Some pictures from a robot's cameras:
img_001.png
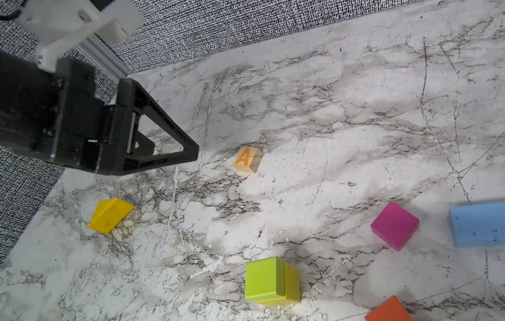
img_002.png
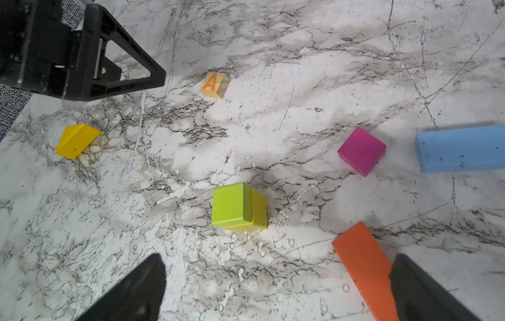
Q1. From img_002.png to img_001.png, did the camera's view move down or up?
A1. up

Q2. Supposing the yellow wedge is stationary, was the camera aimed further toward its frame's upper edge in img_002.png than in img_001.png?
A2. no

